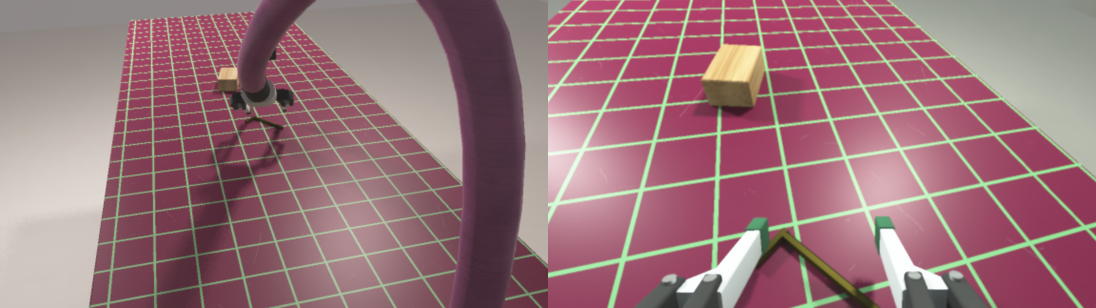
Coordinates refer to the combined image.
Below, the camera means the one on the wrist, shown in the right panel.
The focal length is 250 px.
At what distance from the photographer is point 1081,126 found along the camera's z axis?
1.75 meters

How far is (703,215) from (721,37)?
0.29 metres

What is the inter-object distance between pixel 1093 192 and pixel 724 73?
349 millimetres

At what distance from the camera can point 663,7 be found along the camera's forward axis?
44.4 cm

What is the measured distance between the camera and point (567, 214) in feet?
0.60

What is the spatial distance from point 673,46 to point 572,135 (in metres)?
0.17

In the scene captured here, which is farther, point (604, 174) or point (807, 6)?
point (807, 6)

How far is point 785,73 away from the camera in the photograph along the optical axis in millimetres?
318

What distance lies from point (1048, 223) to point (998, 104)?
157mm

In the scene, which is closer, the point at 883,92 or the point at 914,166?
the point at 914,166

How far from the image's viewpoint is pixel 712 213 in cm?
18.5

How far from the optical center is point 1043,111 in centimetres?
185.7

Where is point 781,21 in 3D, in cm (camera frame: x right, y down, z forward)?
(-6.4, -21.5, 42.7)

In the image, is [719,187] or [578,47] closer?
[719,187]

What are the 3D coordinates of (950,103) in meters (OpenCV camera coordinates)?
(0.148, -0.058, 0.287)

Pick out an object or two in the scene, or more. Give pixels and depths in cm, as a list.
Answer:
- hex key (821, 268): 15.4 cm
- block (735, 76): 25.3 cm

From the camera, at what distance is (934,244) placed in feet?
0.56

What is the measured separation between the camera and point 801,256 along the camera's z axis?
0.529 feet
